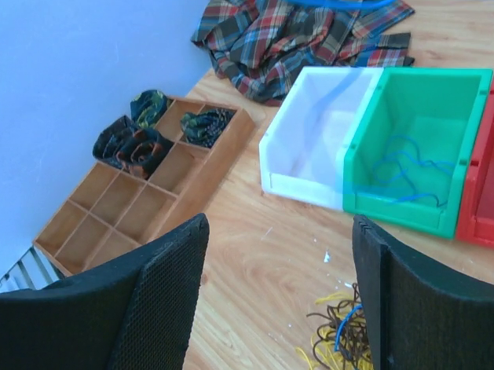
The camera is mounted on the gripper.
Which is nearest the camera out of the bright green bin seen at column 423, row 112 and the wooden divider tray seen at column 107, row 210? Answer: The bright green bin
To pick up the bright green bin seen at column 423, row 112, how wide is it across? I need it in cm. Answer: ~11.9 cm
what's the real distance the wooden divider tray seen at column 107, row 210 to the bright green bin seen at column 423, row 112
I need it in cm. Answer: ~52.1 cm
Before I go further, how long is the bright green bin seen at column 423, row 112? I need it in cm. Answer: ~18.2 cm
